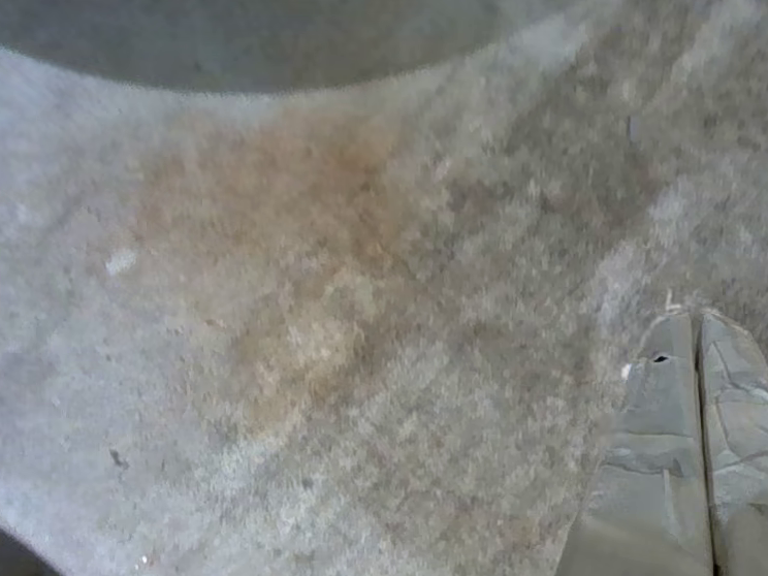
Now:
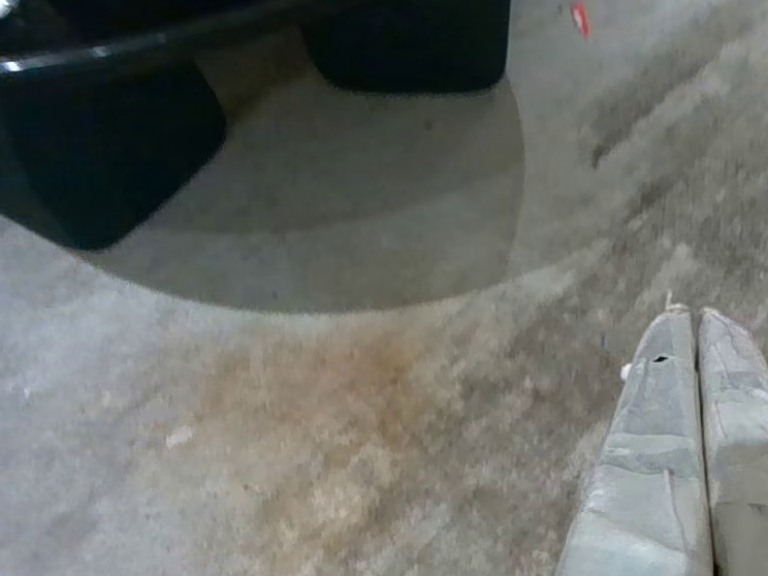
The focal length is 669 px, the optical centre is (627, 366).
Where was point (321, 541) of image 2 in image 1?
[306, 385]
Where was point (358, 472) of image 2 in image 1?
[336, 304]
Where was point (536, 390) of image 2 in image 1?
[543, 198]
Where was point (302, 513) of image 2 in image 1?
[280, 353]
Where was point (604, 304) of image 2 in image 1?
[630, 73]
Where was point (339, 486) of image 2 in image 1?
[316, 322]
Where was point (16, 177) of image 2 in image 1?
out of view
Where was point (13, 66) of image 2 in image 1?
out of view
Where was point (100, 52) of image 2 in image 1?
out of view
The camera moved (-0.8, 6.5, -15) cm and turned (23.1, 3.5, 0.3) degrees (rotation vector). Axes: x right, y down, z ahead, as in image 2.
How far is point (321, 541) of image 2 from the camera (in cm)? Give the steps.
Same point in image 1: (306, 385)
Lens distortion: small
With the camera's turn undone = (306, 385) rotated by (-23.1, -3.5, -0.3) degrees = (218, 682)
Parallax in y = 682 − 541 = 141 px
Pixels from centre = 682 − 366 = 316 px
Depth = (focal length × move down − pixels from centre × move ahead) / parallax = (669 × 6.5 − 316 × (-15)) / 141 = (4348.5 − (-4740)) / 141 = 9088.5 / 141 = 64.5 cm
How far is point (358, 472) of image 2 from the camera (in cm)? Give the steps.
Same point in image 1: (336, 304)
Lens distortion: small
With the camera's turn undone = (336, 304) rotated by (-23.1, -3.5, -0.3) degrees = (271, 585)
Parallax in y = 585 − 472 = 113 px
Pixels from centre = 585 − 366 = 219 px
Depth = (focal length × move down − pixels from centre × move ahead) / parallax = (669 × 6.5 − 219 × (-15)) / 113 = (4348.5 − (-3285)) / 113 = 7633.5 / 113 = 67.6 cm
